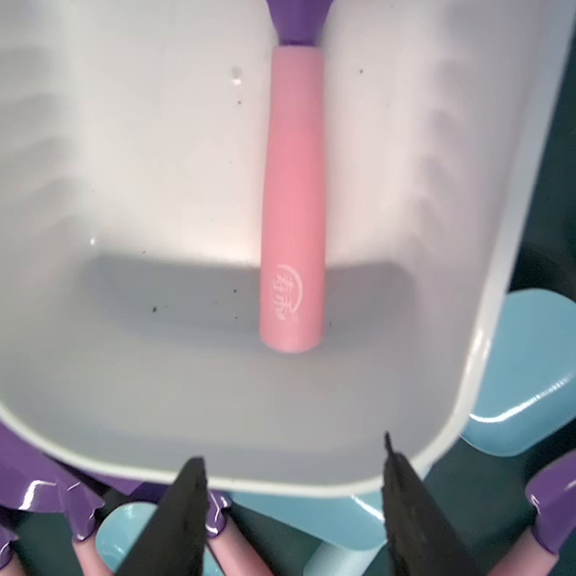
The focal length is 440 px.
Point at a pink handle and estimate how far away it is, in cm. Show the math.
Position in the image: (294, 196)
Endpoints: (291, 353), (297, 46)
Size in pixels = √((297 - 291)² + (353 - 46)²) = 307 px
Actual size ≈ 9.9 cm
Distance = focal length × actual size / size in pixels = 440 × 9.9 / 307 = 14.2 cm
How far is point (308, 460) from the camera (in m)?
0.156
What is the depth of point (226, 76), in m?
0.159
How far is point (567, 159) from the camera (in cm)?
16.3
